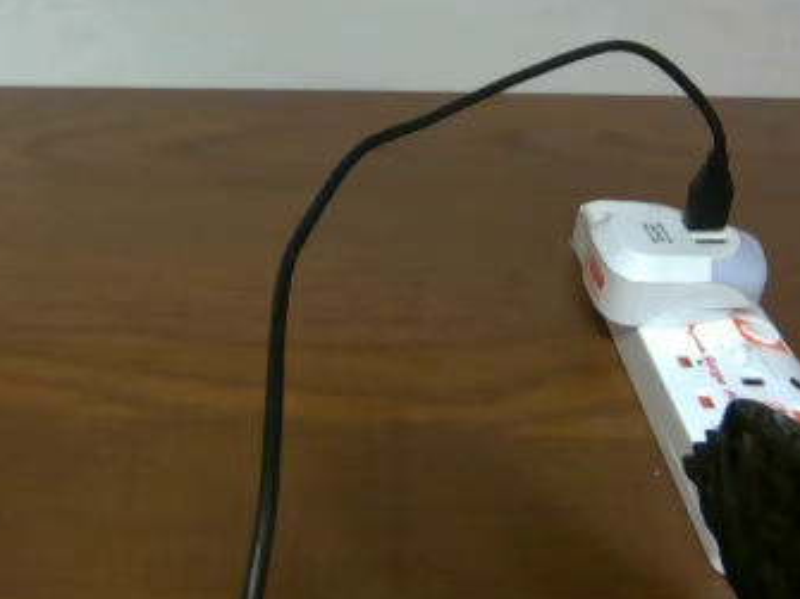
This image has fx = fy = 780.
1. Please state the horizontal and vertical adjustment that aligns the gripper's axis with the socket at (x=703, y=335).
Go 6.7 inches to the right and 4.4 inches down.
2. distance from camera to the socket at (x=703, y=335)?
Looks like 12.8 inches.
